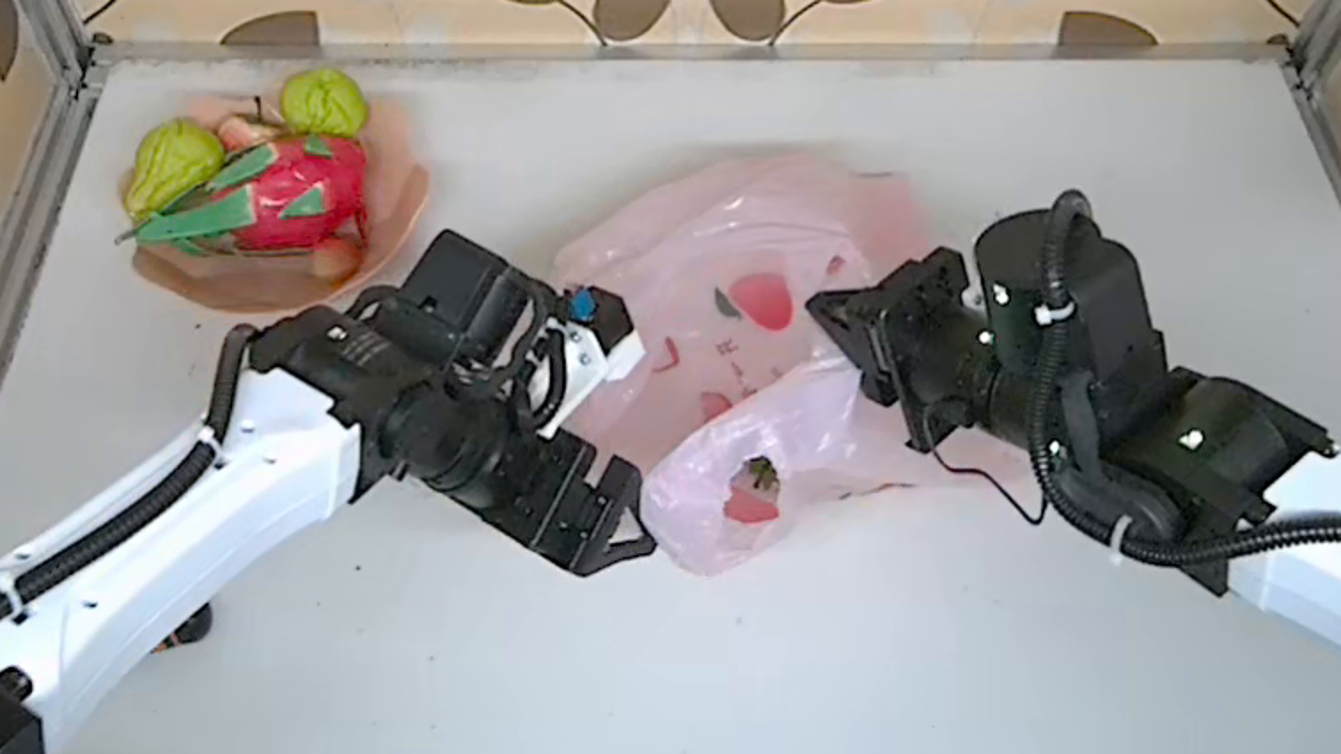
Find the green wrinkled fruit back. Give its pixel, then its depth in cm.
(325, 102), 106.8 cm
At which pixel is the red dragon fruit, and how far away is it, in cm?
(300, 190), 101.3 cm
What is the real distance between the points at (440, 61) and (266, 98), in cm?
19.2
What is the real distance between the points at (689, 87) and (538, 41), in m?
0.15
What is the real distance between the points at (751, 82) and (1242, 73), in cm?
45.7
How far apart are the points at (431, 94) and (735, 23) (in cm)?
29.5
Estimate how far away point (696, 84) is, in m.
1.23
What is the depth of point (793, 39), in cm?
126.0
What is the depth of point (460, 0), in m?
1.21
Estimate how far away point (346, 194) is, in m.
1.04
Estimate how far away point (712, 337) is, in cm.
103.0
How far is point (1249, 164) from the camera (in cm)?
115.1
